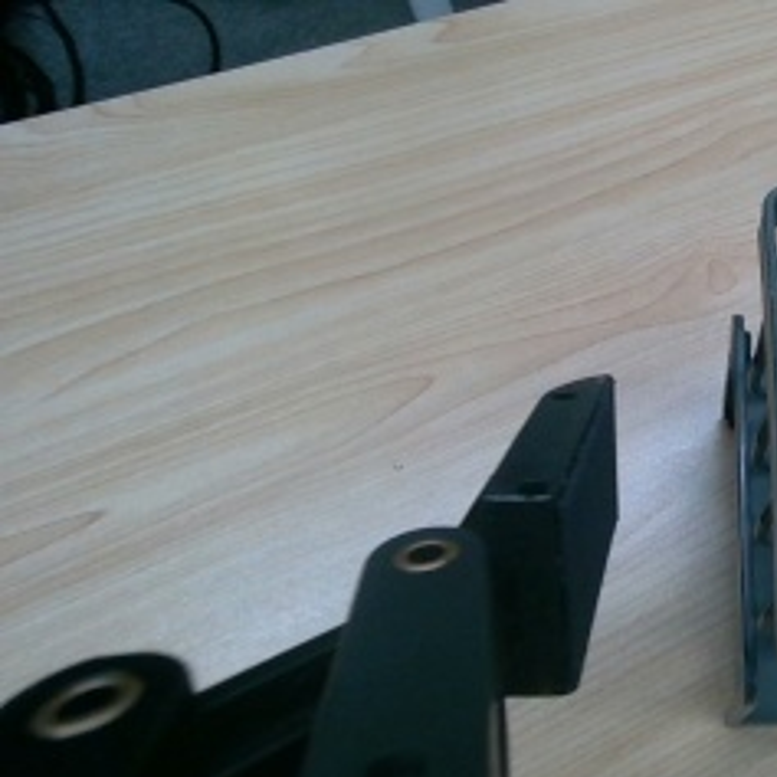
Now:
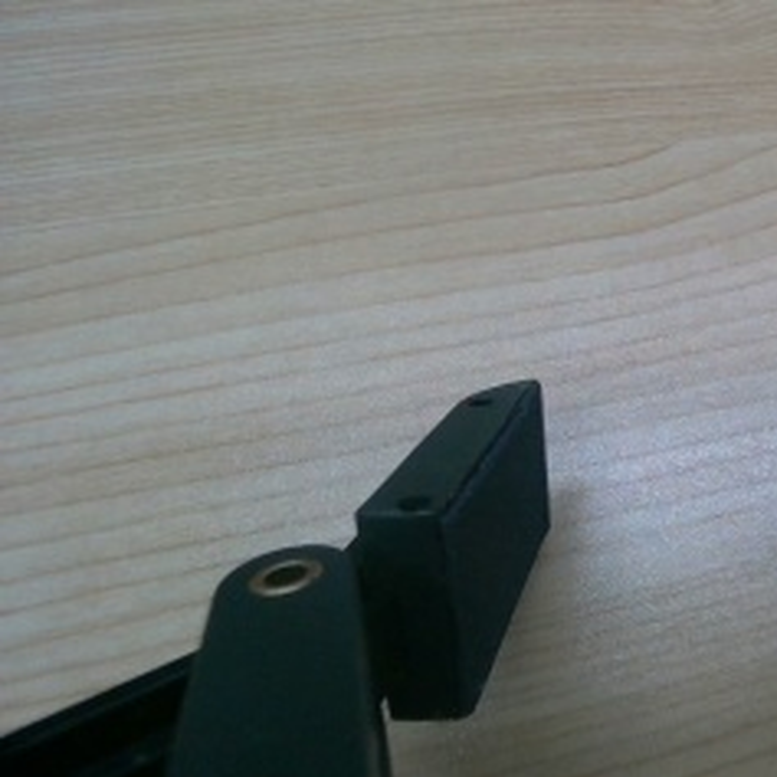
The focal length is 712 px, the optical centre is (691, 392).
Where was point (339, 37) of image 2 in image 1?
out of view
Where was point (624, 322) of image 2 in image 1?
out of view
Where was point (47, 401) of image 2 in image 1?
out of view
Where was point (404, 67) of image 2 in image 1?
out of view
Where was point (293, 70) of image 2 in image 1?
out of view
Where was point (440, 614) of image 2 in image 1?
on the gripper
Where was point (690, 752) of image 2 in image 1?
out of view
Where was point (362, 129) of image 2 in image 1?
out of view
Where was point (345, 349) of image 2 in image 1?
out of view
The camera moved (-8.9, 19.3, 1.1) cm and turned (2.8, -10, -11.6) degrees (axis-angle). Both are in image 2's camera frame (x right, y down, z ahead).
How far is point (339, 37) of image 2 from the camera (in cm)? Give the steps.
Same point in image 1: out of view, so can't triangulate
Depth by eye: about 16.4 cm
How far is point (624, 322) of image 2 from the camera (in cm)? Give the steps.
Same point in image 1: out of view, so can't triangulate
Depth by eye: about 12.6 cm
